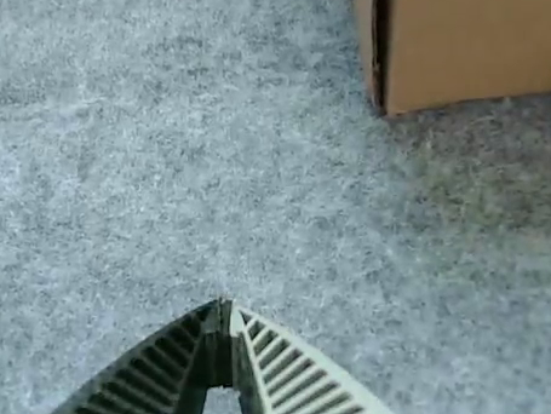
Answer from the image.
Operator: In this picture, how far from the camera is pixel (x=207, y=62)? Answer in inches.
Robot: 6.3 inches
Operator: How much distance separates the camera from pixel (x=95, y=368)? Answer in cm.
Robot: 13.8 centimetres
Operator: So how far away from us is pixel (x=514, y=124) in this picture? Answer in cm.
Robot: 14.1 centimetres
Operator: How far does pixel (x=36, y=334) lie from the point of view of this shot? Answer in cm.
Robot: 14.3 centimetres
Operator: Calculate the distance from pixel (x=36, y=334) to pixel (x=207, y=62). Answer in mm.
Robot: 90 millimetres
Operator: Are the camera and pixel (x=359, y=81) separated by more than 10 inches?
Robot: no
